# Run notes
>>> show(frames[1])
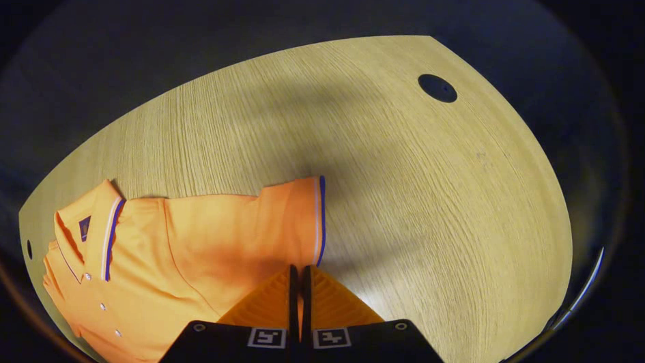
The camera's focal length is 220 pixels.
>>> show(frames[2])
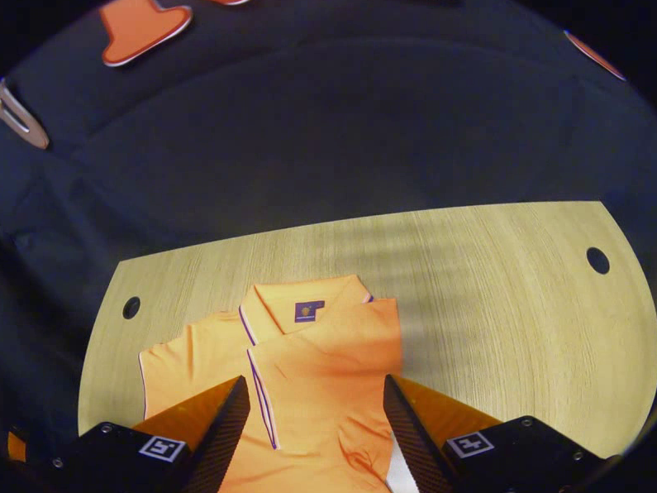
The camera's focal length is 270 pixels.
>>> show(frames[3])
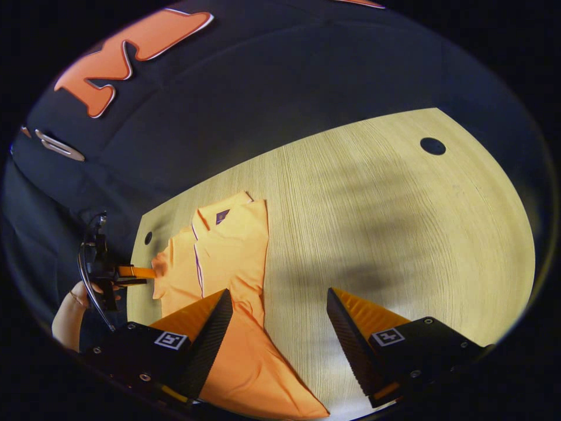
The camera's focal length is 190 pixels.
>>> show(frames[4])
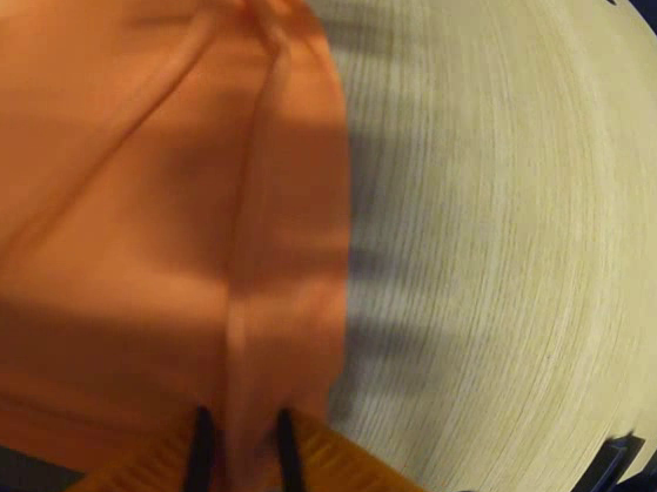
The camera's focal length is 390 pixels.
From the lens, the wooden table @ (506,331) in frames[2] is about 0.25m away.
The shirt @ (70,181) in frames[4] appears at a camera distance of 0.12m.
